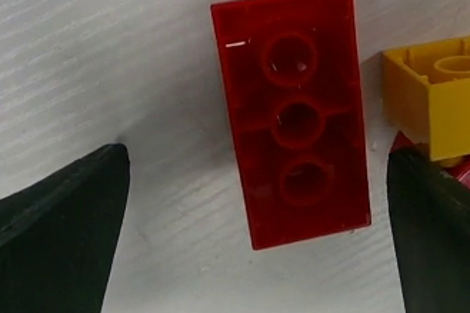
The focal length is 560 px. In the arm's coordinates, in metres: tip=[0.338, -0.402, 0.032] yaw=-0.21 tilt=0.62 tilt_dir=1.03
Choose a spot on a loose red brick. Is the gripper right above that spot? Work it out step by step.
Loose red brick: pixel (293, 116)
Where the gripper would land: (253, 156)
Gap right in the image ~ 0.008 m
Gap up in the image ~ 0.015 m
Image right, in the arm's axes = (cos(yaw), sin(yaw)) = (cos(-0.21), sin(-0.21)) = (0.978, -0.208)
Image up, in the arm's axes = (-sin(yaw), cos(yaw)) = (0.208, 0.978)
Move = gap right * image right + gap up * image up = 0.008 * (0.978, -0.208) + 0.015 * (0.208, 0.978) = (0.011, 0.013) m
Goal = tip + move = (0.338, -0.402) + (0.011, 0.013) = (0.349, -0.389) m
Distance to move = sqrt(0.011**2 + 0.013**2) = 0.017 m
Lined up (within 0.02 m)? 0.017 < 0.02, so yes
